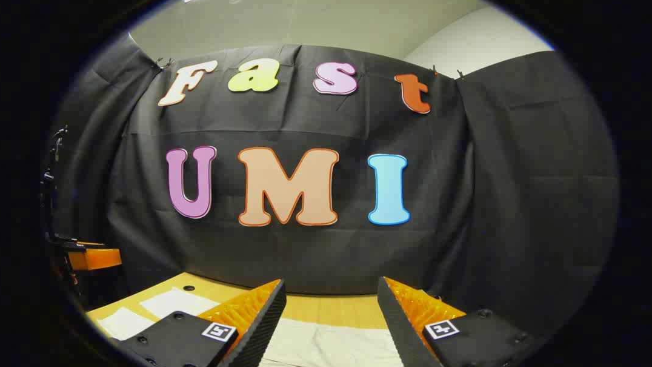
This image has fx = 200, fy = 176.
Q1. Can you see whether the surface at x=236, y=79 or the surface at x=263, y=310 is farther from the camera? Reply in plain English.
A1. The farther one is the surface at x=236, y=79.

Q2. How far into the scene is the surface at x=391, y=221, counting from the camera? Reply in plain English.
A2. About 687 millimeters from the camera.

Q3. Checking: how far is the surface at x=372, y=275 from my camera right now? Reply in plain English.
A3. Around 656 millimeters.

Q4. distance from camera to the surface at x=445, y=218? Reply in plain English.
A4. Somewhere near 715 millimeters.

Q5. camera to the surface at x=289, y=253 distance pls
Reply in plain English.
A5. Around 647 millimeters.

